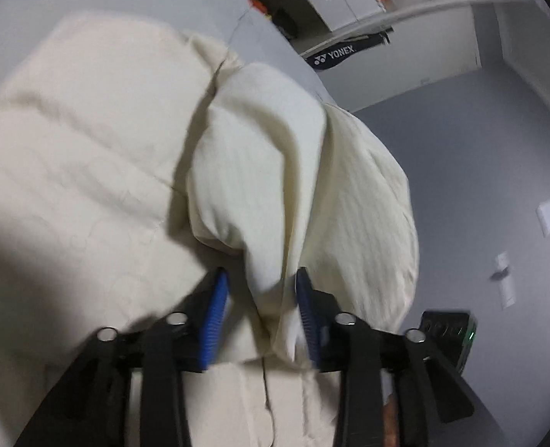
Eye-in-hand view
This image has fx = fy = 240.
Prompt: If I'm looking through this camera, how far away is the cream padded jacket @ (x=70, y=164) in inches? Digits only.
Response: 3.2

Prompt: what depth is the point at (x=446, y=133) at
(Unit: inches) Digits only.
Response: 57.3

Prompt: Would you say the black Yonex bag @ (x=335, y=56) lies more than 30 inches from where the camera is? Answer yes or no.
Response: yes

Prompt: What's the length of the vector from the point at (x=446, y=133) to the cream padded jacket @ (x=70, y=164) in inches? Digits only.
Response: 85.3

